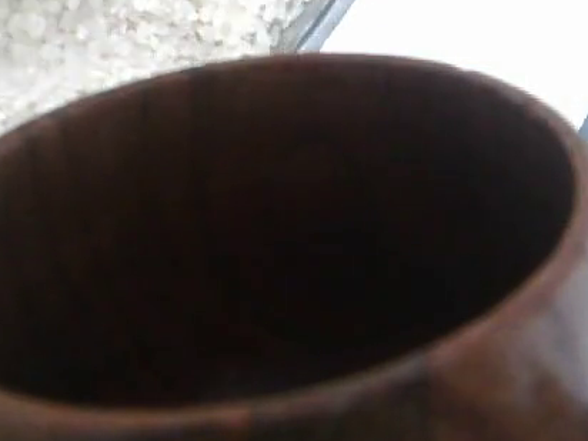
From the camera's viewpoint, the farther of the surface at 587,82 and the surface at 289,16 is the surface at 587,82.
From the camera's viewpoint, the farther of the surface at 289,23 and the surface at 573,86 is the surface at 573,86.
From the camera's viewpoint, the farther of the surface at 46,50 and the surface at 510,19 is the surface at 510,19.
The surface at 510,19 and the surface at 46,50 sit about 21.6 cm from each other.
